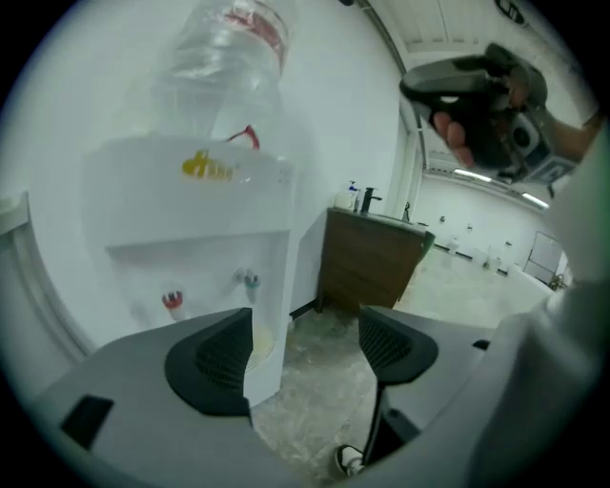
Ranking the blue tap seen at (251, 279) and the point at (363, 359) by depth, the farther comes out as the point at (363, 359).
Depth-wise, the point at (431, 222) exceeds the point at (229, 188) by 368.4 cm.
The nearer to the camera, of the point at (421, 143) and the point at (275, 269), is the point at (275, 269).
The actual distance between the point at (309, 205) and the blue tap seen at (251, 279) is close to 50.5 cm.
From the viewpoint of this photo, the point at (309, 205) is 66.7 cm away.
